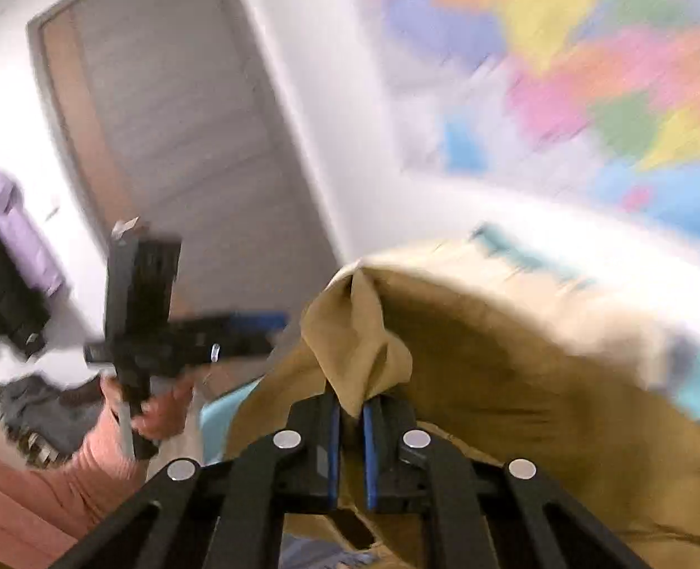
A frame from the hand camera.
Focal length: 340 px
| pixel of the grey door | column 179, row 139 |
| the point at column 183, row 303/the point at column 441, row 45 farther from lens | point at column 183, row 303 |
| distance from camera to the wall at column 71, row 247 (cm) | 116 |
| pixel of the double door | Not in the image |
